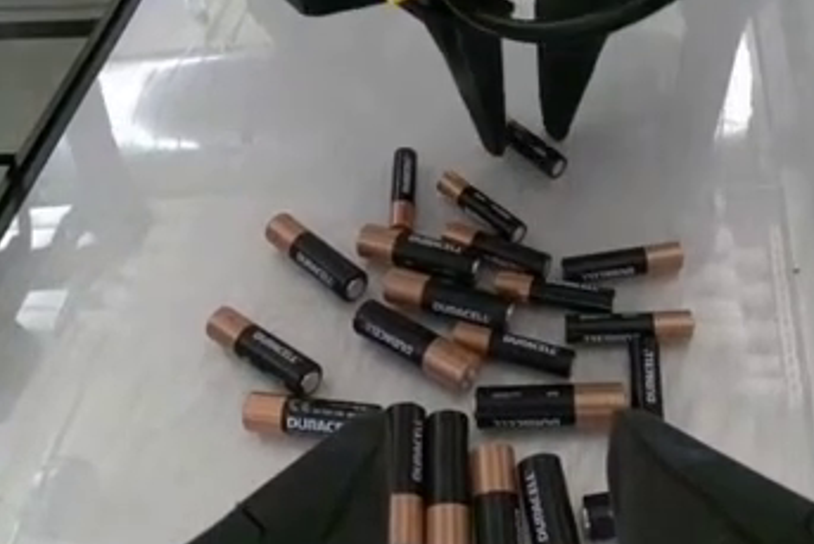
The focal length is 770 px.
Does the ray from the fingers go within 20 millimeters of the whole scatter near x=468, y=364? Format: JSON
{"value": false}

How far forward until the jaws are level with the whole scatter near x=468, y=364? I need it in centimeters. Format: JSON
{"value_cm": 14.3}

